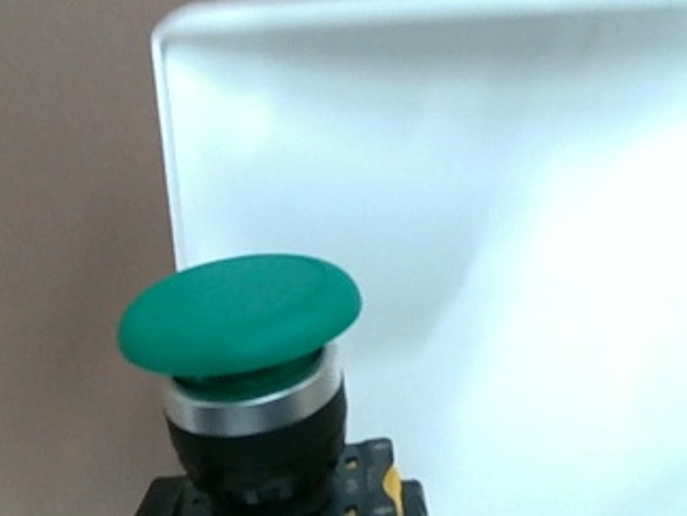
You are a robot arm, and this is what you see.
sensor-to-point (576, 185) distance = 25 centimetres
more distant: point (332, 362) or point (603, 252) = point (603, 252)
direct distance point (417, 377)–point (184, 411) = 14 centimetres
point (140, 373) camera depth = 30 centimetres
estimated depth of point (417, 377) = 26 centimetres
